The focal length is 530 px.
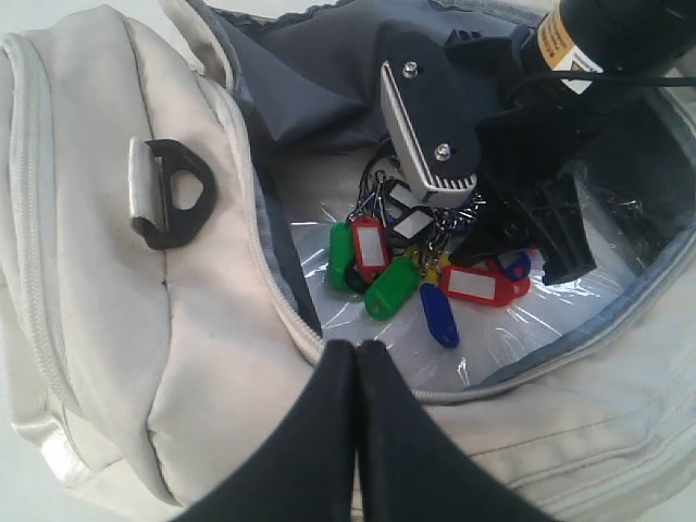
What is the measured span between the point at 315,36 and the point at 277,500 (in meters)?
0.392

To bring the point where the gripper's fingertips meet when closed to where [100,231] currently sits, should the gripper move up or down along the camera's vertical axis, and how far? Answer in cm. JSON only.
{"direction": "up", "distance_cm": 3.4}

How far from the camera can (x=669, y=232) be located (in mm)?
349

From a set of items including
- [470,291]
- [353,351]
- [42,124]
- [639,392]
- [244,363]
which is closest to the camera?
[353,351]

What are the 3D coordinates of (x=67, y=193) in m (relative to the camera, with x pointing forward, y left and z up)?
(0.201, 0.104, 0.016)

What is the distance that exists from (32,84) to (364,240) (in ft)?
0.627

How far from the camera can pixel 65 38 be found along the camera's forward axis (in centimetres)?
24.3

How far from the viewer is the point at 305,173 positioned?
393 millimetres

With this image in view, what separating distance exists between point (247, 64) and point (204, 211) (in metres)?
0.142

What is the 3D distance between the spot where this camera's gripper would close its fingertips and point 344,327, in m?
0.216

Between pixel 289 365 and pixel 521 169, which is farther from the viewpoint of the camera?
pixel 521 169

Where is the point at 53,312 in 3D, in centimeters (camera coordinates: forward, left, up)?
(17.6, 9.5, -2.5)

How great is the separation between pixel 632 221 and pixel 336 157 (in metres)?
0.212

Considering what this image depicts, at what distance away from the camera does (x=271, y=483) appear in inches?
2.63

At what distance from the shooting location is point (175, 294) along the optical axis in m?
0.193

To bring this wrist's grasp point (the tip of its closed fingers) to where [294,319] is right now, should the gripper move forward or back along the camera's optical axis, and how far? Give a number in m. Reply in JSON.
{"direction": "forward", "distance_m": 0.060}

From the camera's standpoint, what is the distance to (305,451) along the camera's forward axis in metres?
0.074

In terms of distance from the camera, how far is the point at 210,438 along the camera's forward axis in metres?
0.161

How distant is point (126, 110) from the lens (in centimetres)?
23.4

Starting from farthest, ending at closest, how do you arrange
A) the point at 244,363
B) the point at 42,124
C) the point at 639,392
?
the point at 639,392, the point at 42,124, the point at 244,363

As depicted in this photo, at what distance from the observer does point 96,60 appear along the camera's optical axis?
0.239m

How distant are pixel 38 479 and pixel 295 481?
0.303 metres

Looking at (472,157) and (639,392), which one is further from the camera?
(639,392)

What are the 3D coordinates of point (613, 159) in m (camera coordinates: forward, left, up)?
(0.371, -0.184, 0.054)

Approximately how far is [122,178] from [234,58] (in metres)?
0.095

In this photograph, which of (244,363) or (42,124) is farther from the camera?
(42,124)

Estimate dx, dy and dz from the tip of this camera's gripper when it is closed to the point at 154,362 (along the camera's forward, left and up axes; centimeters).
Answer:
(4.7, 6.1, -0.7)
